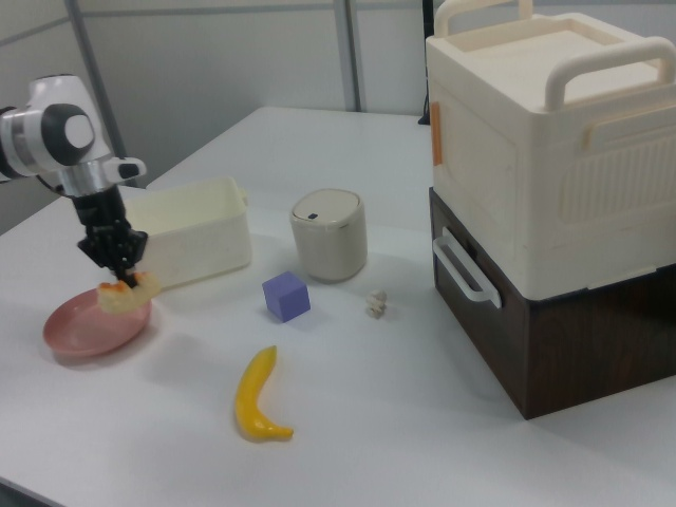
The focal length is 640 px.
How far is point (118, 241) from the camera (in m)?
1.07
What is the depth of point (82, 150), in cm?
93.8
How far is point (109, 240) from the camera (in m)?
1.06
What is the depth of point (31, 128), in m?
0.89
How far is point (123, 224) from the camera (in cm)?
105.7
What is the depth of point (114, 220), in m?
1.05
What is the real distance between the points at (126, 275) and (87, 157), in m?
0.21
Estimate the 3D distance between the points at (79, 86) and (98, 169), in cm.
12.9
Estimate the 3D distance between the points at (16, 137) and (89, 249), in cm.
25.9
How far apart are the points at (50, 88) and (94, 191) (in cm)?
17.0
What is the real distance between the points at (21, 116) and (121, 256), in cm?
27.8
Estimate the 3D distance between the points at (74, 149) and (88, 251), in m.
0.24
